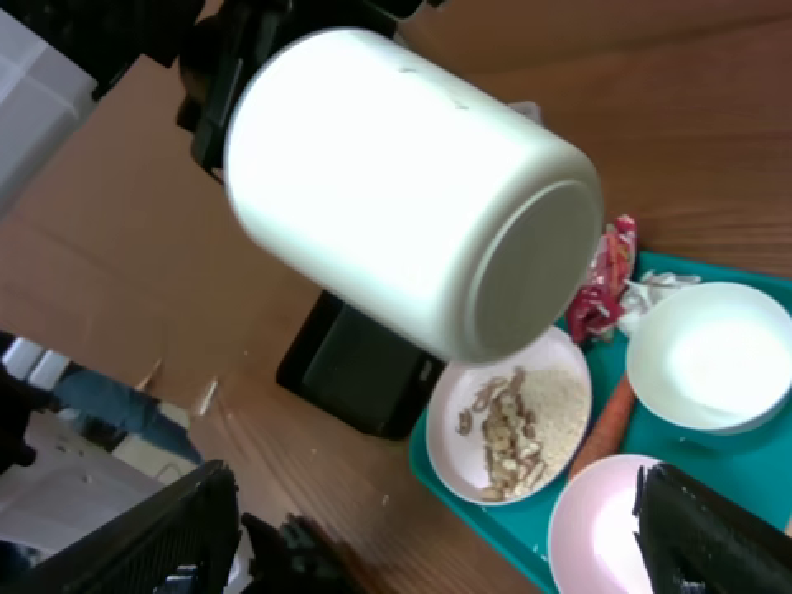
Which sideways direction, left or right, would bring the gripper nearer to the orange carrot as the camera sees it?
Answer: right
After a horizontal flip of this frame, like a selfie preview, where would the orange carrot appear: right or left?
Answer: left
